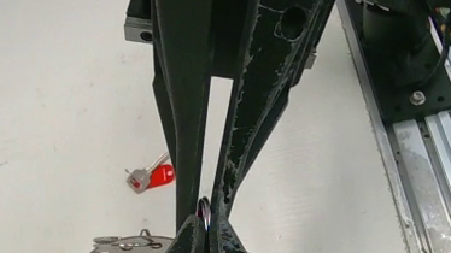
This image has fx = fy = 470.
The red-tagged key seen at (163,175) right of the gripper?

No

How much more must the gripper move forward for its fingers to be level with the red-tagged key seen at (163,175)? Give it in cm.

22.7 cm

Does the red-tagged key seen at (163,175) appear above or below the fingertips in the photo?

Above

